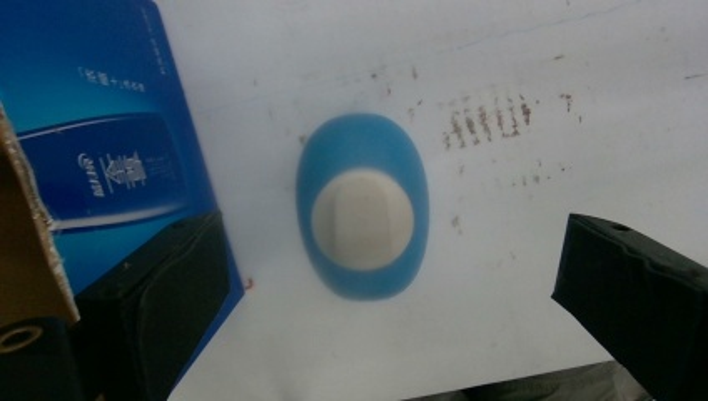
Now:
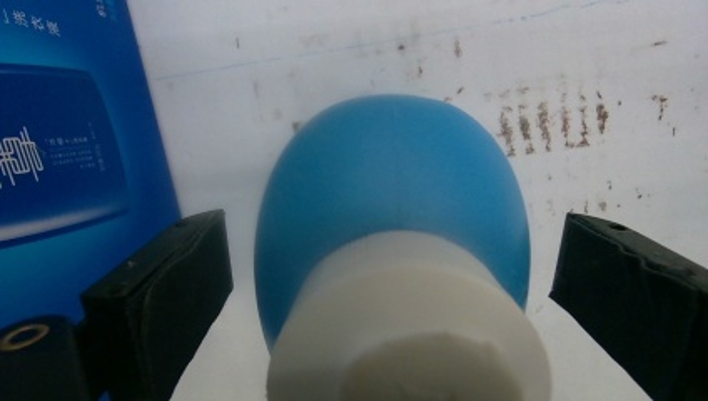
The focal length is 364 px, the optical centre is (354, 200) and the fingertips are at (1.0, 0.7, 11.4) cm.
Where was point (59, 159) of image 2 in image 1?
[152, 171]
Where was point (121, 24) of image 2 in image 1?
[172, 77]
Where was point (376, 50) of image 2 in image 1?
[356, 79]
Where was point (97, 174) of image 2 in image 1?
[171, 182]
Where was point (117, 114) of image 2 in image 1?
[177, 140]
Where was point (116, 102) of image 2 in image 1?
[175, 132]
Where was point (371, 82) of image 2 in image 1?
[354, 102]
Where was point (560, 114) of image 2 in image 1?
[495, 113]
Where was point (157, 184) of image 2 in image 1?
[204, 189]
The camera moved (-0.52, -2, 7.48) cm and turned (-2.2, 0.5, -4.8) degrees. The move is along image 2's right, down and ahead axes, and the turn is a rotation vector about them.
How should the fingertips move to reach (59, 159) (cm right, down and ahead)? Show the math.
Same point in image 1: (152, 171)
Lens distortion: small
With the camera's turn undone = (152, 171) rotated by (2.2, -0.5, 4.8) degrees = (151, 140)
Parallax in x = 151 - 59 = 92 px
Pixels from centre = 151 - 354 = -203 px
Depth = (focal length * move right - pixels from centre * move ahead) / parallax = (364 * (-0.52) - (-203) * 7.48) / 92 = (-189.28 - (-1518.44)) / 92 = 1329.16 / 92 = 14.4 cm
Right of the camera ≈ -11.8 cm
Down from the camera ≈ -1.7 cm
Offset = (right, down, depth) - fingertips = (-11.8, -1.7, 14.4) - (1.0, 0.7, 11.4) = (-12.8, -2.4, 3.0) cm
Between the fingers? no
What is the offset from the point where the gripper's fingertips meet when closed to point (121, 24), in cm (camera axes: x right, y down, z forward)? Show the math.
Same point in image 1: (172, 77)
Lens distortion: small
With the camera's turn undone = (172, 77) rotated by (2.2, -0.5, 4.8) degrees = (177, 45)
Parallax in x = 177 - 121 = 56 px
Pixels from centre = 177 - 354 = -177 px
Depth = (focal length * move right - pixels from centre * move ahead) / parallax = (364 * (-0.52) - (-177) * 7.48) / 56 = (-189.28 - (-1323.96)) / 56 = 1134.68 / 56 = 20.3 cm
Right of the camera ≈ -13.2 cm
Down from the camera ≈ -9.9 cm
Offset = (right, down, depth) - fingertips = (-13.2, -9.9, 20.3) - (1.0, 0.7, 11.4) = (-14.2, -10.6, 8.9) cm
Between the fingers? no
